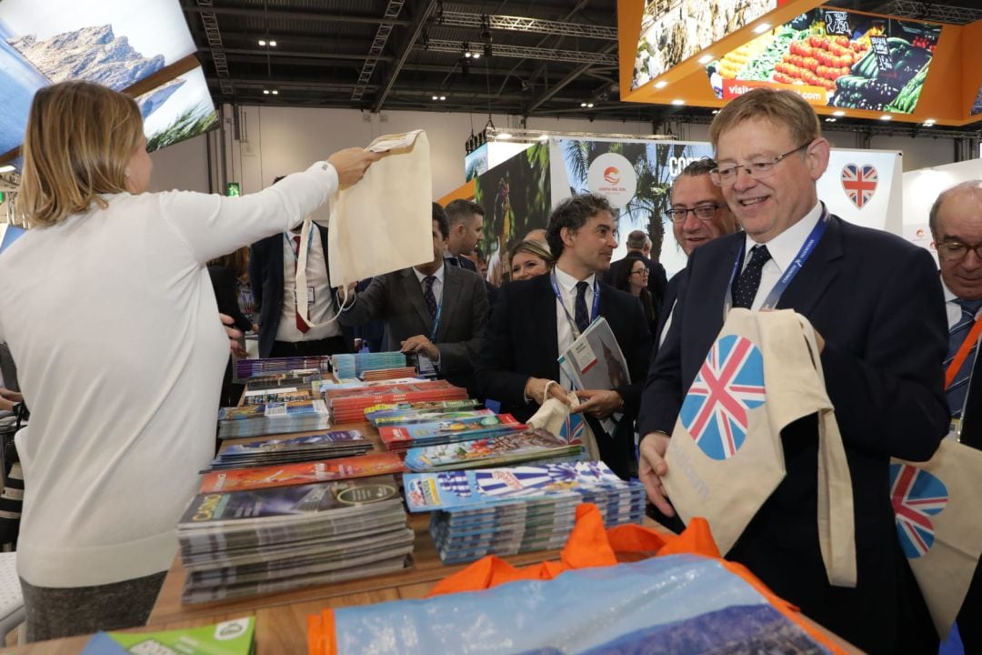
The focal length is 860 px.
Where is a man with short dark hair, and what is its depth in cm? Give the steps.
Location: (560, 324)
Edges: (567, 198), (603, 459)
Size in pixels = √((603 − 567)² + (459 − 198)²) = 263 px
Physical size ≈ 83.1 cm
Distance = focal length × physical size ÷ size in pixels = 860 × 83.1 ÷ 263 = 271.7 cm
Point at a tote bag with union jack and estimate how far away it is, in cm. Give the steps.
Location: (750, 433)
Edges: (736, 309), (831, 582)
Size in pixels = √((831 − 736)² + (582 − 309)²) = 289 px
Physical size ≈ 46.5 cm
Distance = focal length × physical size ÷ size in pixels = 860 × 46.5 ÷ 289 = 138.4 cm
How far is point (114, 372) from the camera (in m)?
1.556
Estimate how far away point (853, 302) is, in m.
1.563
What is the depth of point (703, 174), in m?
2.559
